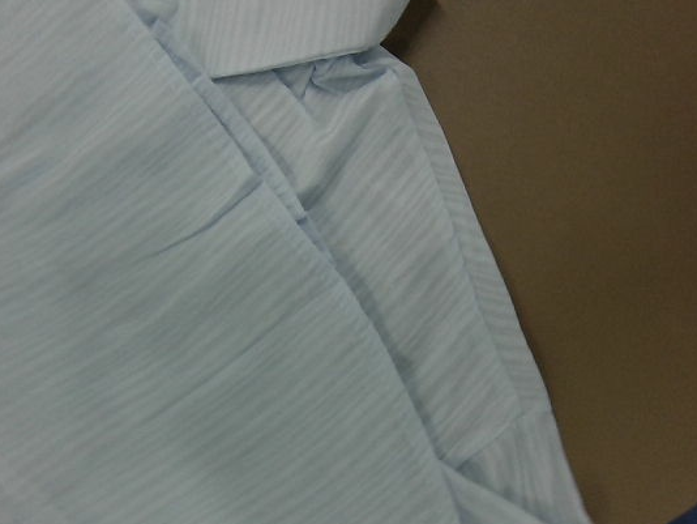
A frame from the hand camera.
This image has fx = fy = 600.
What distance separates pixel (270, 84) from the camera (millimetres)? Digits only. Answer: 262
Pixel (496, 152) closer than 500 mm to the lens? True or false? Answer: true
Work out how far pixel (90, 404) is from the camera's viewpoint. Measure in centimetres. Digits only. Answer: 25.3
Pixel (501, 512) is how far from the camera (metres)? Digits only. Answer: 0.223
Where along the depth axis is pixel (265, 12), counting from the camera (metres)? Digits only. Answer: 0.264
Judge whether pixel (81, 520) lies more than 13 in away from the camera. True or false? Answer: false
